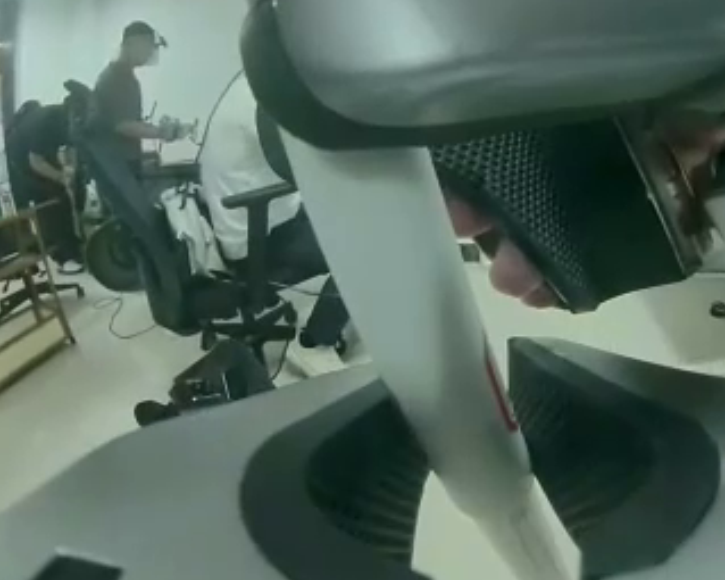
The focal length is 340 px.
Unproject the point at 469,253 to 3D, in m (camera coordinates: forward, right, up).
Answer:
(1.970, 0.617, 0.196)

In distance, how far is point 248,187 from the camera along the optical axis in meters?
1.068

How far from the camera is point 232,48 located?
2098 mm

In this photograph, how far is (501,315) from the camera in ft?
4.848

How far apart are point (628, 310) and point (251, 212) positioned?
1.501 metres

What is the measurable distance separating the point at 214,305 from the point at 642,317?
5.231ft

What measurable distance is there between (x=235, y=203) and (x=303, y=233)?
25.5cm

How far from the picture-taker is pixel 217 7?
2.026m

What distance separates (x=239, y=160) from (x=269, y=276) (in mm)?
380

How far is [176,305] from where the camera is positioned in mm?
1076

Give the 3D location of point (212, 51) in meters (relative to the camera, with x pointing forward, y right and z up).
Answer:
(2.187, -1.244, 1.641)

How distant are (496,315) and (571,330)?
0.339 meters

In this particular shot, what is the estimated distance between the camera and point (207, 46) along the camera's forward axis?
219.0cm

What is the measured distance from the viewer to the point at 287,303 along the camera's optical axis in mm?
1733

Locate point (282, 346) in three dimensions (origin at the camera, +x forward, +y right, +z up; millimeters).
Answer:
(1481, -317, -230)

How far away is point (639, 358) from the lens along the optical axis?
1007 mm

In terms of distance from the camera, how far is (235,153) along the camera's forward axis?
1.040m

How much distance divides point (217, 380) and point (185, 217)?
19.14 inches
